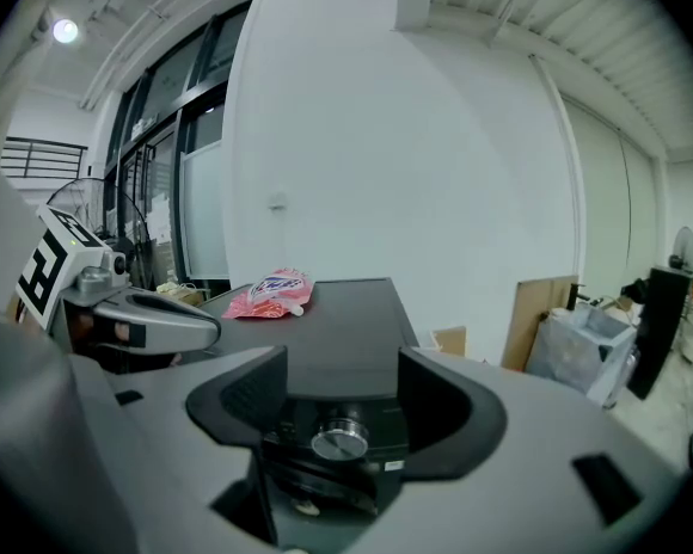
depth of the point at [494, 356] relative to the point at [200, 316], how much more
about 31.6 inches

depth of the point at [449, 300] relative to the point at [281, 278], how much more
about 16.3 inches

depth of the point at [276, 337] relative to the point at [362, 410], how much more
about 5.1 inches

